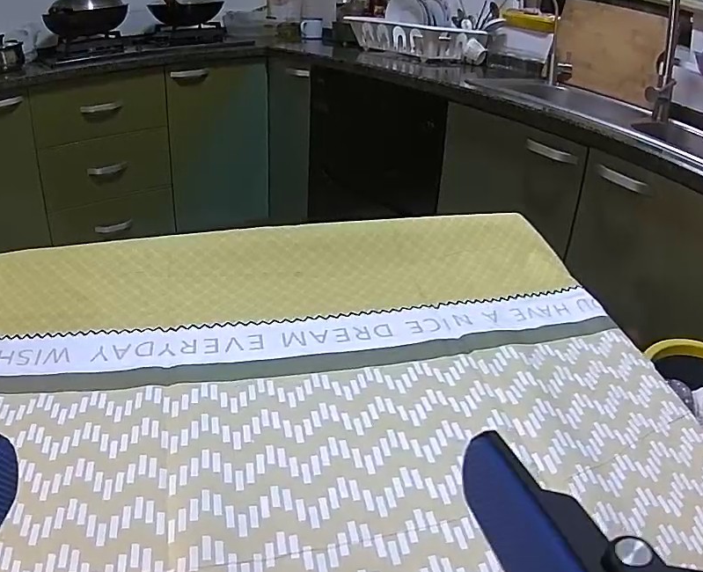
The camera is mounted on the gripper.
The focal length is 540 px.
### Which of these two is further from the camera: the tabletop located at 245,504, the surface at 461,437?
the surface at 461,437

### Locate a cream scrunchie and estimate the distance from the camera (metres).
not in this picture

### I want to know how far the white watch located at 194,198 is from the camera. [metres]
no white watch in view

